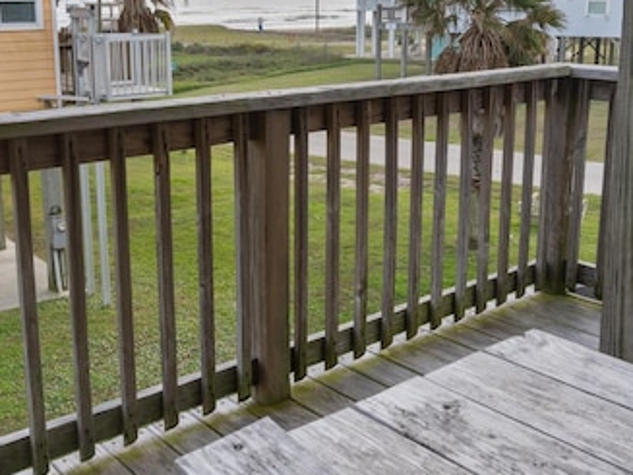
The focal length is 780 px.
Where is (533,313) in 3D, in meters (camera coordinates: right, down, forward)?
(0.79, 0.27, 2.90)

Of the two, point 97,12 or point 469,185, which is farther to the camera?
point 97,12

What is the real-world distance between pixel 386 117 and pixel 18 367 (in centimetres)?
352

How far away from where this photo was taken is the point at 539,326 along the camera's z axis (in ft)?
9.10

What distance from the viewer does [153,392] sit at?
81.2 inches

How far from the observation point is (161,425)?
2.09 meters

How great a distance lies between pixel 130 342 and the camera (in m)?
1.92

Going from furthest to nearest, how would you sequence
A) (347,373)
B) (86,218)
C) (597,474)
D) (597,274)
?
(86,218)
(597,274)
(347,373)
(597,474)

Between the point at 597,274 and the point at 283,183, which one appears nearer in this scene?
the point at 283,183

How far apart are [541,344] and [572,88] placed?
180cm

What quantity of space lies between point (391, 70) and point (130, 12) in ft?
27.8

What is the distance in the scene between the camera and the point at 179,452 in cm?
200

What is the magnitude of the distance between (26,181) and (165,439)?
2.62ft

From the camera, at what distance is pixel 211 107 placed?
1863 mm

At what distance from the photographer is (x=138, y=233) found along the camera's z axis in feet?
26.8

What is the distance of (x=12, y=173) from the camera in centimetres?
161

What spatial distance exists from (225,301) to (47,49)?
4.09m

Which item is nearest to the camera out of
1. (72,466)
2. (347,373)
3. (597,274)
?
(72,466)

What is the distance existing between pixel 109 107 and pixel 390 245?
1.10m

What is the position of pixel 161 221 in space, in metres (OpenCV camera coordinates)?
(-0.38, -0.04, 1.89)

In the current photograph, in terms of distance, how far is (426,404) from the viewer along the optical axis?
107 centimetres

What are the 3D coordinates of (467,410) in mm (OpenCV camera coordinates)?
(200, 226, 1060)

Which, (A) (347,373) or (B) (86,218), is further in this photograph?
(B) (86,218)
